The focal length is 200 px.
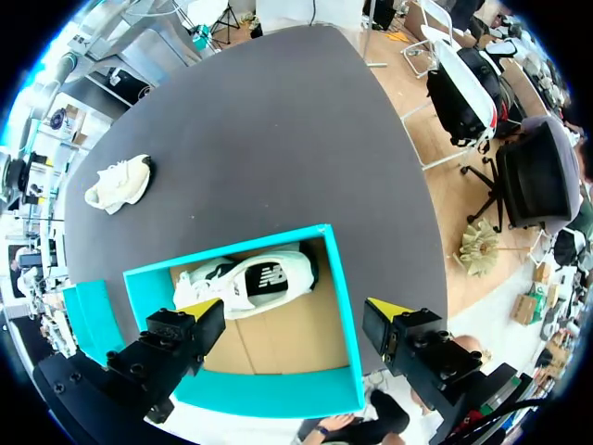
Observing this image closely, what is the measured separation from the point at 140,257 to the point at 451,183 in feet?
5.351

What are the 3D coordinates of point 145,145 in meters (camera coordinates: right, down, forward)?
(-0.451, -0.249, 0.428)

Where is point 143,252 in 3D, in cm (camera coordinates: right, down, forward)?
(-40.6, 6.8, 40.7)

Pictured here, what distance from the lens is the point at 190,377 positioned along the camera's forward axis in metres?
0.319

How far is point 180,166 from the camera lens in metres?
0.402

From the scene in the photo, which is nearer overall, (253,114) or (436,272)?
(436,272)

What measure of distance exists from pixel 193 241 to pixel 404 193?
44.9 centimetres

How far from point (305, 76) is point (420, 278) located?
52.4 cm

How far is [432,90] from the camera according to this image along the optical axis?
607mm

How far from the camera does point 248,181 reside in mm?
376

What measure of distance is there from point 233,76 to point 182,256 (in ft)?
1.595

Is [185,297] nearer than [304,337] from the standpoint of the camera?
Yes

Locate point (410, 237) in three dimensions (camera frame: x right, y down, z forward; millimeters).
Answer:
(222, 21, 332)

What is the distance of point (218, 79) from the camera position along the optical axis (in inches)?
16.06

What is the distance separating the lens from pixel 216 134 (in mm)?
394

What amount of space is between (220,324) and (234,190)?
1.037ft

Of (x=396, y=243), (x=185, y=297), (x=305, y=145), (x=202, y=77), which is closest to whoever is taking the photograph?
(x=185, y=297)

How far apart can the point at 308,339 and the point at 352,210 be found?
0.264 metres

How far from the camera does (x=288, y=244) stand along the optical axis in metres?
0.331

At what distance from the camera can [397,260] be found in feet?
1.093

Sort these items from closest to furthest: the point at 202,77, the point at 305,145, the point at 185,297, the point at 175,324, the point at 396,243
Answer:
the point at 175,324 < the point at 185,297 < the point at 396,243 < the point at 305,145 < the point at 202,77

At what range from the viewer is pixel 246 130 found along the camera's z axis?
15.12 inches

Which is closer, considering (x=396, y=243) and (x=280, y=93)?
(x=396, y=243)
